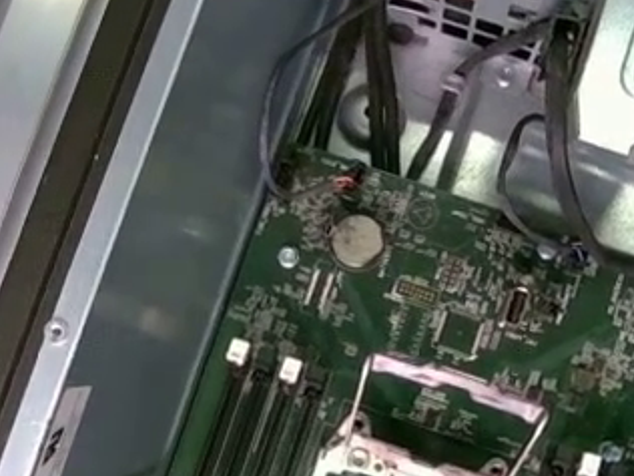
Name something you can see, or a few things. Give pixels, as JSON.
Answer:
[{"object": "cover", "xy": [414, 372]}, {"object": "thin wire levers", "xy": [532, 436]}]

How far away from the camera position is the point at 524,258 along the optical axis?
11.97 inches

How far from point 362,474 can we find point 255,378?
54 millimetres

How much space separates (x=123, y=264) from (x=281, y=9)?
0.109 metres

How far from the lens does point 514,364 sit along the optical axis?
0.978 ft

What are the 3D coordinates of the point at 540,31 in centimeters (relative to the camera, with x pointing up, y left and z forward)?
(7.2, -7.9, 27.7)

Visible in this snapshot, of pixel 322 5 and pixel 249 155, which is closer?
pixel 249 155

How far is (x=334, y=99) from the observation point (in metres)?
0.337

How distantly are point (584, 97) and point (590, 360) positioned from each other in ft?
0.376

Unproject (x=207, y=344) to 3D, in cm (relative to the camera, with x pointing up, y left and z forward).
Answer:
(-4.1, 4.1, 30.8)

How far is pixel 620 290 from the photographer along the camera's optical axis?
0.978 feet

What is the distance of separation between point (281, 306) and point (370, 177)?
0.061 m

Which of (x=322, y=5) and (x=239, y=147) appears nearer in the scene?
(x=239, y=147)

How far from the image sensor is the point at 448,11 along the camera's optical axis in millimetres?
306

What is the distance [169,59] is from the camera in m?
0.172

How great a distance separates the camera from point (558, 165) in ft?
0.799

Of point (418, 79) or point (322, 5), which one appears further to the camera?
point (418, 79)

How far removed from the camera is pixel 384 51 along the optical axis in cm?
32.7
